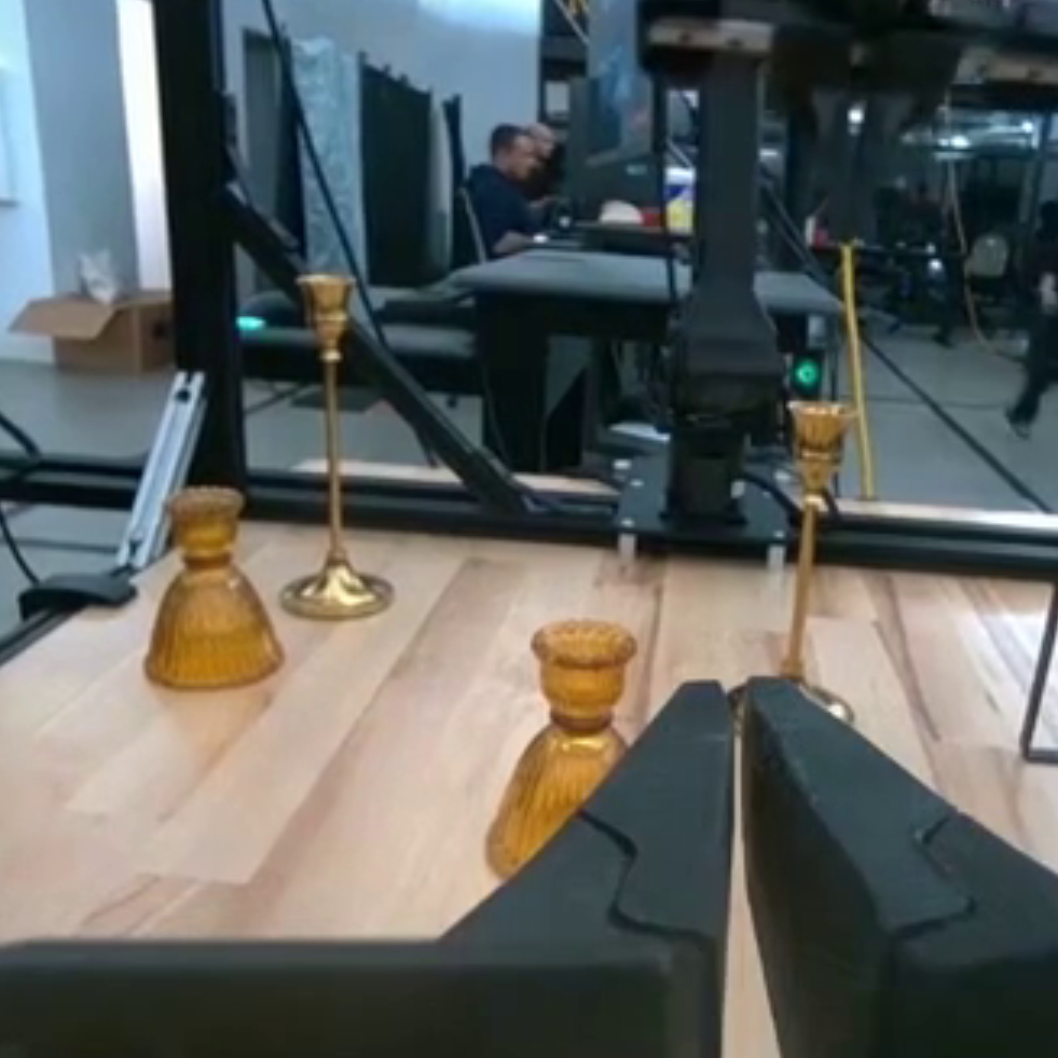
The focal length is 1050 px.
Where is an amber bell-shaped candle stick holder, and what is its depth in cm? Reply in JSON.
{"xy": [211, 632], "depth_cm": 53.2}
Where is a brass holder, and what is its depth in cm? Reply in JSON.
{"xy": [341, 596], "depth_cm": 63.1}
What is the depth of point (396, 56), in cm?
524.2
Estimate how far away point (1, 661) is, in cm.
54.3
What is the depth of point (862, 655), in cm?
61.8
